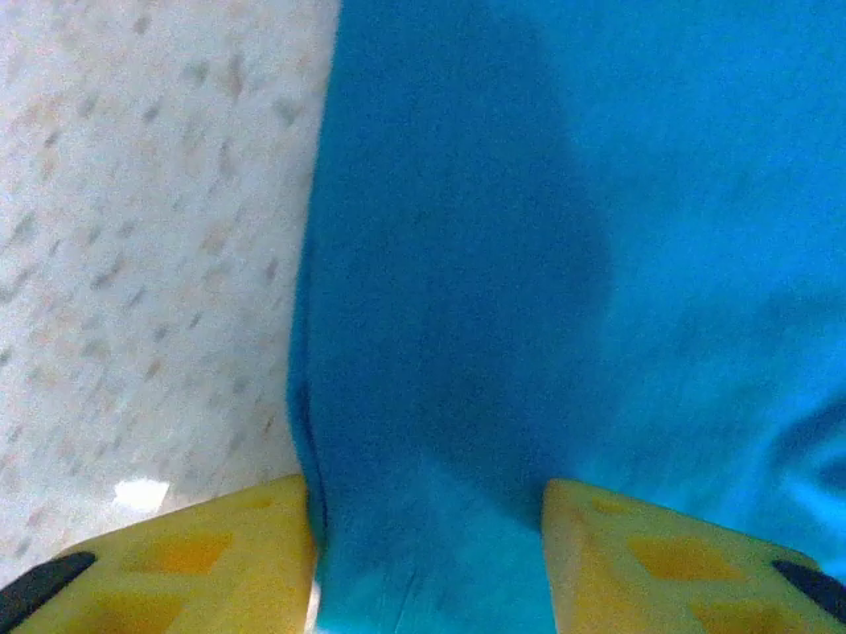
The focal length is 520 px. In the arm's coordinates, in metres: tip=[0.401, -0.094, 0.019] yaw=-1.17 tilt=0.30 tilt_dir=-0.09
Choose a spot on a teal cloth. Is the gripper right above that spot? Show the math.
Teal cloth: at (574, 251)
Where the gripper would land: (425, 487)
Gap right in the image ~ 0.027 m
Gap up in the image ~ 0.045 m
Image right, in the arm's axes = (cos(yaw), sin(yaw)) = (cos(-1.17), sin(-1.17)) = (0.390, -0.921)
Image up, in the arm's axes = (-sin(yaw), cos(yaw)) = (0.921, 0.390)
Move = gap right * image right + gap up * image up = 0.027 * (0.390, -0.921) + 0.045 * (0.921, 0.390) = (0.052, -0.007) m
New position = tip + move = (0.401, -0.094) + (0.052, -0.007) = (0.453, -0.101) m
Length of the move = sqrt(0.052**2 + (-0.007)**2) = 0.052 m
Lined up (within 0.02 m)? 0.052 >= 0.02, so no
